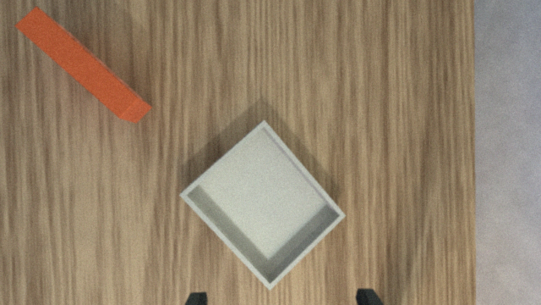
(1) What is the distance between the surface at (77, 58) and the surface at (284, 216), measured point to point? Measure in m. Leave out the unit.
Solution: 0.305
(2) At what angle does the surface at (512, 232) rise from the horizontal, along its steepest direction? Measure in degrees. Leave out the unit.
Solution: 90
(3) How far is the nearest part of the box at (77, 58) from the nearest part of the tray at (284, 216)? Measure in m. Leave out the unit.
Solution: 0.103
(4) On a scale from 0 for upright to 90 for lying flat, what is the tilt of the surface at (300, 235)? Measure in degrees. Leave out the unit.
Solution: 89
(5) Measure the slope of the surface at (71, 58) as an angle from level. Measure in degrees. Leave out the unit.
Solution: 0
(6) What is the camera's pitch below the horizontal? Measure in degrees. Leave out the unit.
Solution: 79
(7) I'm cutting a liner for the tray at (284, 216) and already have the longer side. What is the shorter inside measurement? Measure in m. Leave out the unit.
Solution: 0.129
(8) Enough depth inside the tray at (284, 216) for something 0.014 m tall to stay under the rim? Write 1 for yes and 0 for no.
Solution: 1
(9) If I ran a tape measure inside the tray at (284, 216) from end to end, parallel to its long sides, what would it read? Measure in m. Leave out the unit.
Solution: 0.159
